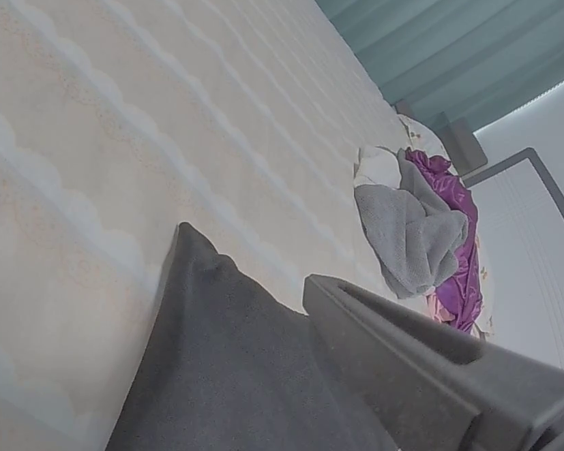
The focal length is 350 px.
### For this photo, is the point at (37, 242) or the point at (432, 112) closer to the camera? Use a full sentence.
Looking at the point at (37, 242) and the point at (432, 112), the camera sits closer to the point at (37, 242).

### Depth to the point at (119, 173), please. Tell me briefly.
The point at (119, 173) sits 6.8 inches from the camera.

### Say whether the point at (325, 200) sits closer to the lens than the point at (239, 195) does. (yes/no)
no

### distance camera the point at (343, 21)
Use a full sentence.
The distance from the camera to the point at (343, 21) is 56.0 inches.

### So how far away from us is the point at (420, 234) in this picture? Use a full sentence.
The z-distance from the camera to the point at (420, 234) is 19.8 inches.

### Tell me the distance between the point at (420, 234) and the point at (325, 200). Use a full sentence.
Between the point at (420, 234) and the point at (325, 200), the distance is 6.8 inches.

